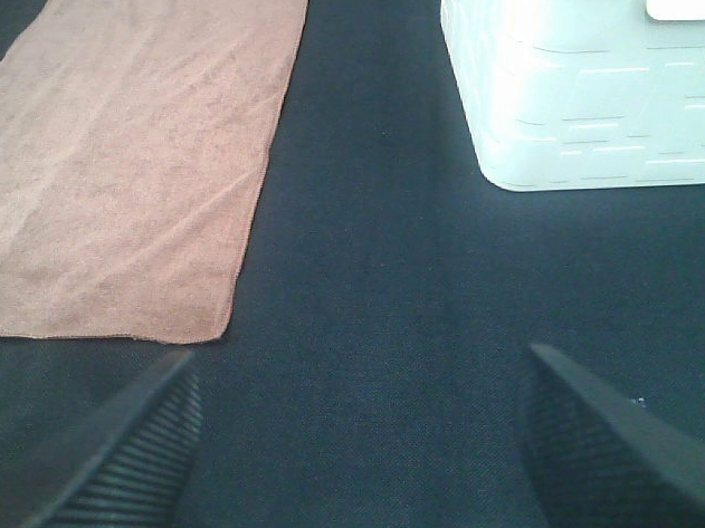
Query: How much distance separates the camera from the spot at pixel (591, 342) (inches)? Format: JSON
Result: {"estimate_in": 15}
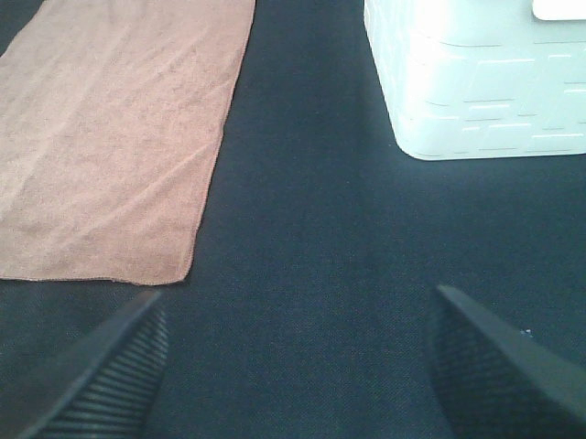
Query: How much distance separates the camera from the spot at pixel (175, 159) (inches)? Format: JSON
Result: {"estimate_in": 19}
